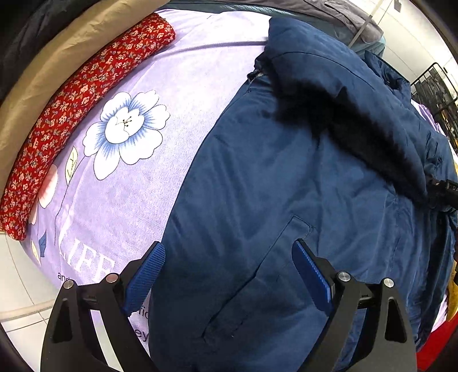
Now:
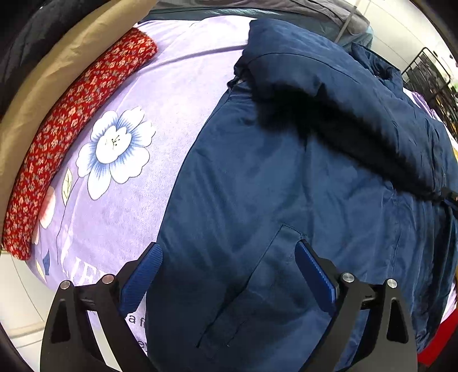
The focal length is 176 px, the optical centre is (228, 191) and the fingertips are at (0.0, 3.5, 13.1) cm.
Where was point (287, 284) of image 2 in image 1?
[292, 276]
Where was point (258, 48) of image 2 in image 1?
[282, 46]
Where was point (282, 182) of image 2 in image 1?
[295, 175]
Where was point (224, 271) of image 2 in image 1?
[235, 256]
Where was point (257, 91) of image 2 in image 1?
[280, 87]
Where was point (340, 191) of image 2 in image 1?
[347, 190]
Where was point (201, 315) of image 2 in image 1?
[207, 305]
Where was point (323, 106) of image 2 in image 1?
[339, 108]
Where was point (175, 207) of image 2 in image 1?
[189, 190]
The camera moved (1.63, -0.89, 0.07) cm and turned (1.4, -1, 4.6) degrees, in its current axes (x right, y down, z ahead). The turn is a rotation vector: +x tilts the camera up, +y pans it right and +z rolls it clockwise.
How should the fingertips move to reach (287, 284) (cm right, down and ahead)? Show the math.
In image 1: (292, 276)
Lens distortion: too large to triangulate
Depth by eye ≈ 14.3 cm
Right of the camera ≈ 5.6 cm
Down from the camera ≈ 8.8 cm
Offset = (right, down, depth) - fingertips = (5.6, 8.8, 14.3) - (0.0, 3.5, 13.1) = (5.6, 5.3, 1.2) cm
Would closing now pinch that exact spot? no
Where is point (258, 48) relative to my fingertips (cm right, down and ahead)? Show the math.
In image 1: (282, 46)
Lens distortion: too large to triangulate
Depth by eye ≈ 13.6 cm
Right of the camera ≈ 3.1 cm
Down from the camera ≈ -15.0 cm
Offset = (right, down, depth) - fingertips = (3.1, -15.0, 13.6) - (0.0, 3.5, 13.1) = (3.1, -18.5, 0.5) cm
Would closing now pinch that exact spot? no
